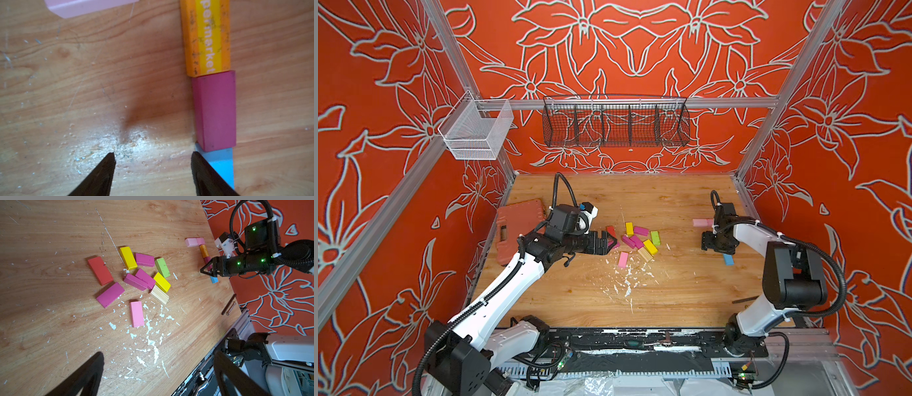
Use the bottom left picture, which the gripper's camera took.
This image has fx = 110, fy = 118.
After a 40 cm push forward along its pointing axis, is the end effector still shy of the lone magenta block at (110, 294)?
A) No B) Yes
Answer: A) No
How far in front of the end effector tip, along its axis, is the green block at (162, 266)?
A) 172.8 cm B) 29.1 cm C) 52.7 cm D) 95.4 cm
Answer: B) 29.1 cm
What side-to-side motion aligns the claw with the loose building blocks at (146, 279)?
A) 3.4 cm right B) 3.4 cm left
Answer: B) 3.4 cm left
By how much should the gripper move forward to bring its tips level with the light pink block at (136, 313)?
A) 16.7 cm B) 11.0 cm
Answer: A) 16.7 cm
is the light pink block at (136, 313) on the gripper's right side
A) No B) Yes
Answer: A) No
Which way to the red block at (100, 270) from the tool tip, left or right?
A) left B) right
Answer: A) left
